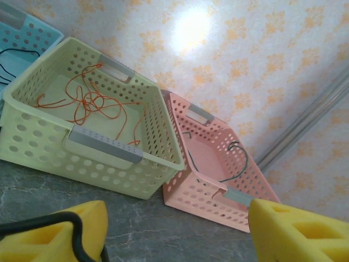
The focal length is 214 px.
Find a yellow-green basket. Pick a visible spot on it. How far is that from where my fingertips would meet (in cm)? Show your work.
Where the fingertips would meet: at (177, 209), depth ≈ 9.3 cm
Yellow-green basket: at (82, 158), depth ≈ 24.1 cm
Ahead = object depth − fingertip depth = 24.1 − 9.3 = 14.8 cm
Right of the fingertips ≈ -10.7 cm
Down from the fingertips ≈ -0.2 cm
Total distance = √(ahead² + right² + down²) = √(14.8² + (-10.7)² + (-0.2)²) = 18.3 cm
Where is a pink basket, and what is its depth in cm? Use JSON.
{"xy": [202, 197], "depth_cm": 31.9}
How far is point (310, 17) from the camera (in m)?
0.491
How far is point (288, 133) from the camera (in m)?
0.647
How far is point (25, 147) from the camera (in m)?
0.222
